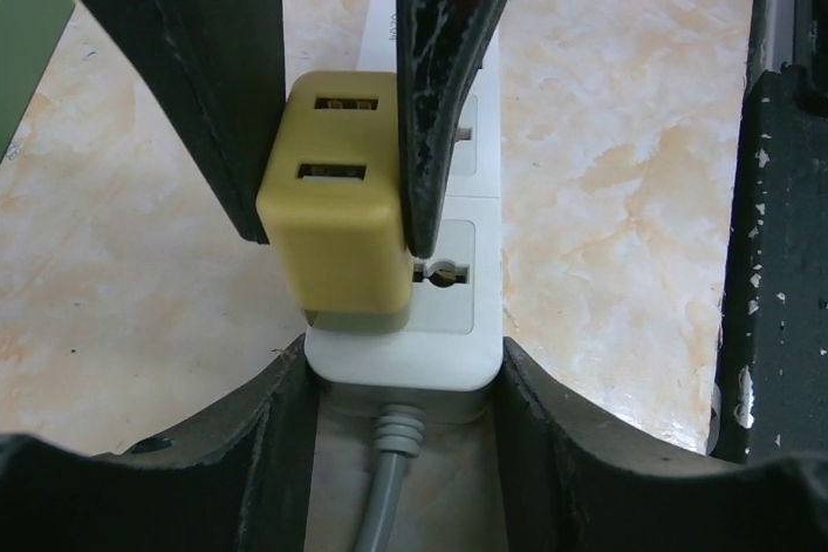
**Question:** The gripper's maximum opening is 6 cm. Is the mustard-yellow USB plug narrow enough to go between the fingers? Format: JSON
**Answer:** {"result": true}

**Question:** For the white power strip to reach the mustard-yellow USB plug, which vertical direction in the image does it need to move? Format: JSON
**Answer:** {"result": "up"}

